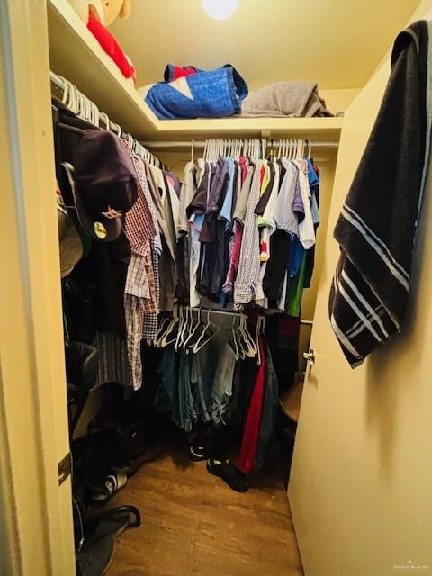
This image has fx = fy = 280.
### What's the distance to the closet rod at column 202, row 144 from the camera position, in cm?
189.5 cm

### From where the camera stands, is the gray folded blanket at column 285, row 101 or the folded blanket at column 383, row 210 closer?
the folded blanket

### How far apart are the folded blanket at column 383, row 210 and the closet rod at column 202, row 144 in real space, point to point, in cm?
140.0 cm

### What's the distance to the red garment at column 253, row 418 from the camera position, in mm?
1822 mm

